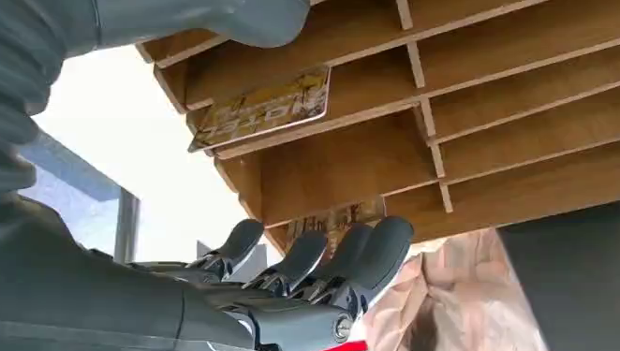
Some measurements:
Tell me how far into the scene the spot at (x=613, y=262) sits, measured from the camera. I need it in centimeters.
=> About 18.7 centimeters from the camera.
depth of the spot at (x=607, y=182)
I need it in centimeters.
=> 20.3 centimeters from the camera.
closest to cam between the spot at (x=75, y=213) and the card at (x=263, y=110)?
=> That's the card at (x=263, y=110).
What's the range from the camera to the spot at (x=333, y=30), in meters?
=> It's 0.178 meters away.
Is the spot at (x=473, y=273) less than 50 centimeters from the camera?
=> No
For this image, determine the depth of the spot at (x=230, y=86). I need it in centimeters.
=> About 18.0 centimeters.
